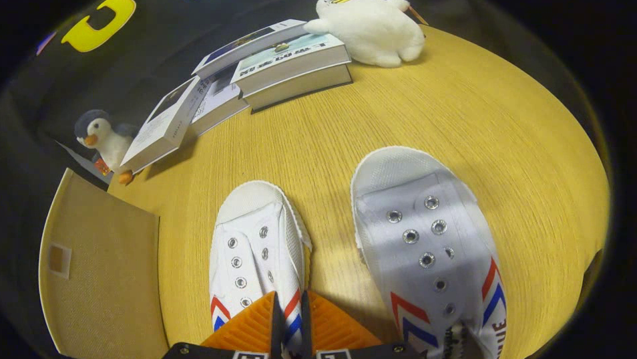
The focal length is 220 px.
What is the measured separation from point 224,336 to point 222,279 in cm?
7.9

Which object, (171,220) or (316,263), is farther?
(171,220)

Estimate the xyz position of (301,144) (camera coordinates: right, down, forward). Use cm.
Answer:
(-1.9, -4.8, 25.4)

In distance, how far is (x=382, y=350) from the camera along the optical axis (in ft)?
0.190

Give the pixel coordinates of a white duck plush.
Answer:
(368, 27)

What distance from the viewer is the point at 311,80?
28.4 cm

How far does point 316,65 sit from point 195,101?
26.2cm

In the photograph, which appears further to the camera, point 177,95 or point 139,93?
point 139,93

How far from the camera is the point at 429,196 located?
0.129m

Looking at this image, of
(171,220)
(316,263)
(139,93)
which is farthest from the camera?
(139,93)

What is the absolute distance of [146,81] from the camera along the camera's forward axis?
0.505 meters

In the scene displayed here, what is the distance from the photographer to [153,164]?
1.246ft

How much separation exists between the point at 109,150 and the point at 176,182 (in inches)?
10.38

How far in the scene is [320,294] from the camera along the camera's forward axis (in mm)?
155

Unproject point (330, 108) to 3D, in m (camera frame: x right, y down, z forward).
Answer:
(0.017, -0.106, 0.272)

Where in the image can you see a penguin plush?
(101, 137)

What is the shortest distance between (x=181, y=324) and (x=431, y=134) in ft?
1.232

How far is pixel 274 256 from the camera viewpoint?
0.454 feet

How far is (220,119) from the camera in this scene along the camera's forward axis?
0.349 meters
